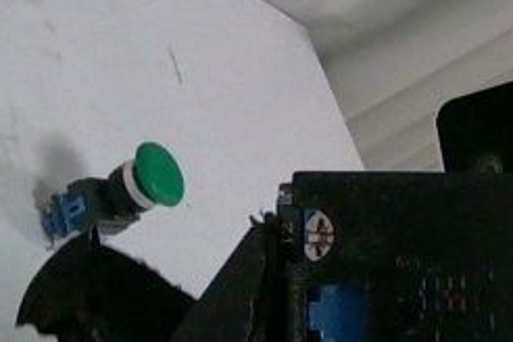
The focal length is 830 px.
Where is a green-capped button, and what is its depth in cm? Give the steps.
Pixel: (157, 169)
Endpoints: (142, 144), (173, 205)
Span in pixels = √((173 − 142)² + (205 − 144)²) = 68 px
Physical span ≈ 3.8 cm
Depth = focal length × physical span / span in pixels = 830 × 3.8 / 68 = 46.4 cm
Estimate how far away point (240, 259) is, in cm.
8.6
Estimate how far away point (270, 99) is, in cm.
84.1
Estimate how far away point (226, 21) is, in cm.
84.3
